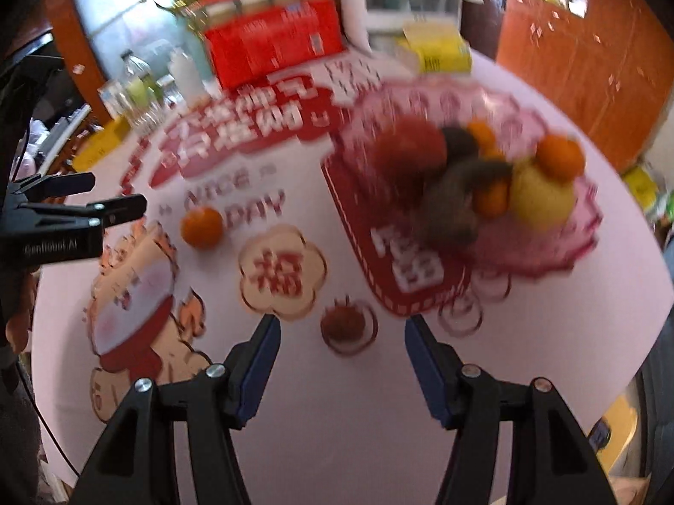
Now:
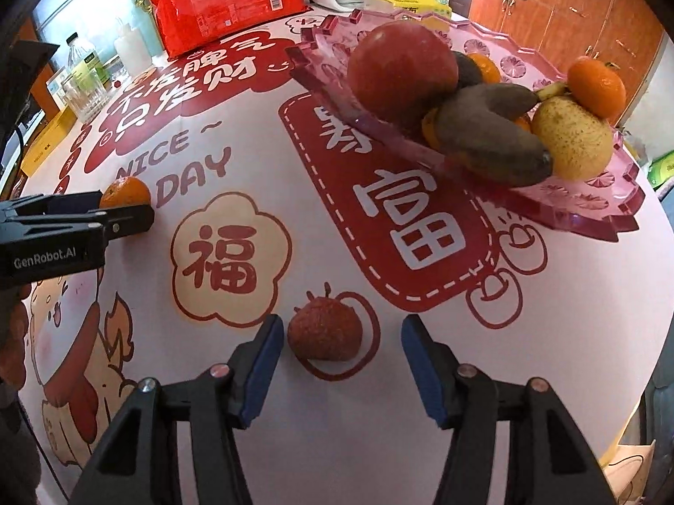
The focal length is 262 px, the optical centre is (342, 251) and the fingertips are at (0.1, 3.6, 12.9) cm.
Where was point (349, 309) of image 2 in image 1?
[359, 311]
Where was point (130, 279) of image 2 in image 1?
[204, 280]
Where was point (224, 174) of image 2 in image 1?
[279, 210]
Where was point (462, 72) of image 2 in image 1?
[459, 145]
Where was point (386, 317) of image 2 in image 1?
[382, 320]
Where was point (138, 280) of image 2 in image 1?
[211, 281]
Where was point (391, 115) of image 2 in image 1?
[396, 186]
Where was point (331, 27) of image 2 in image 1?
[362, 102]
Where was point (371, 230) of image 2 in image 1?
[379, 262]
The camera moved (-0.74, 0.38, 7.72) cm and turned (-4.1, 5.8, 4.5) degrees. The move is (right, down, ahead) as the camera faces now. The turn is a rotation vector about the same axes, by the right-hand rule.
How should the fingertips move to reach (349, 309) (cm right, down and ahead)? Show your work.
Match in image 1: (359, 311)
Lens distortion: small
With the camera's turn undone = (359, 311) rotated by (4.1, -5.8, -4.5) degrees = (336, 291)
Shift in y = 291 − 309 = -18 px
Pixels from centre = 291 − 251 = 40 px
Depth = (focal length × move down − pixels from centre × move ahead) ÷ shift = (262 × 0.38 − 40 × 7.72) ÷ (-18) = (99.56 − 308.8) ÷ (-18) = -209.24 ÷ (-18) = 11.6 cm
Right of the camera = (x − centre x) × depth ÷ focal length = (349 − 342) × 11.6 ÷ 262 = 0.3 cm
Down from the camera = (y − centre y) × depth ÷ focal length = (309 − 251) × 11.6 ÷ 262 = 2.6 cm
Offset = (right, down, depth) − fingertips = (0.3, 2.6, 11.6) − (0.1, 3.6, 12.9) = (0.2, -1.0, -1.3) cm
Would closing now pinch that exact spot? maybe
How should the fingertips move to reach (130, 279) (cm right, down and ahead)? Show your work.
Match in image 1: (204, 280)
Lens distortion: too large to triangulate
Depth by eye ≈ 13.6 cm
Right of the camera ≈ -14.6 cm
Down from the camera ≈ 1.9 cm
Offset = (right, down, depth) − fingertips = (-14.6, 1.9, 13.6) − (0.1, 3.6, 12.9) = (-14.7, -1.7, 0.7) cm
Would closing now pinch that exact spot? no
